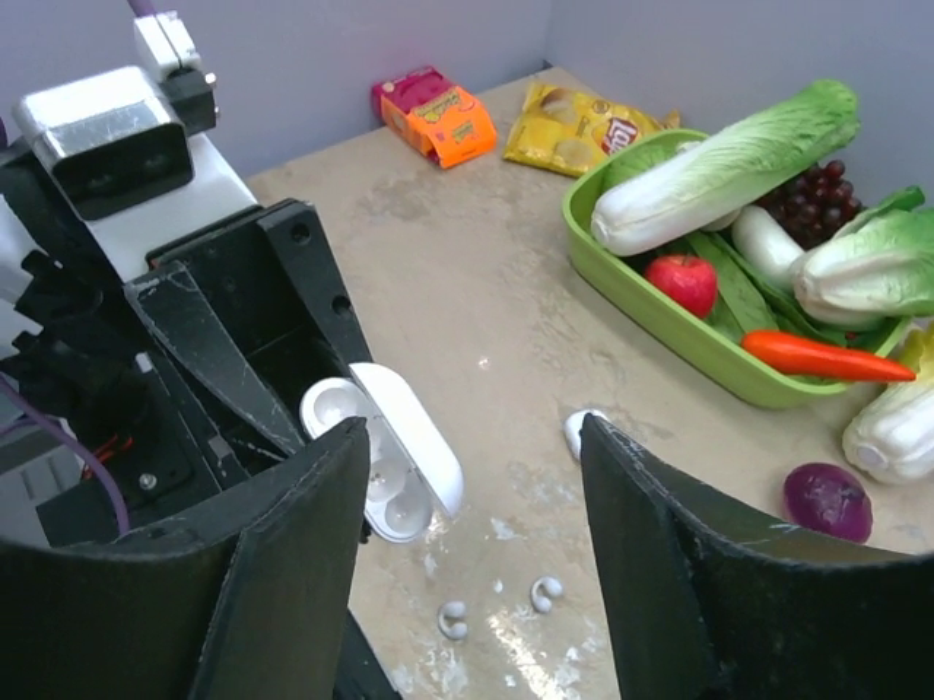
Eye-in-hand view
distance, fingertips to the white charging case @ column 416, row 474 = 69 mm
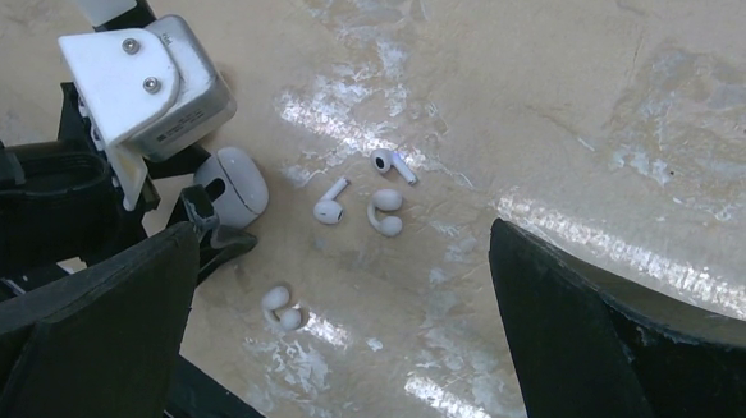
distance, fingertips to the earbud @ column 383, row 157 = 155 mm
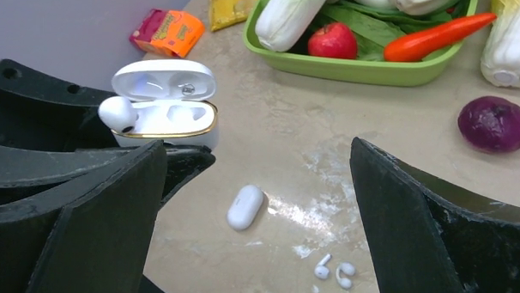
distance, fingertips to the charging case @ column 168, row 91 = 60 mm
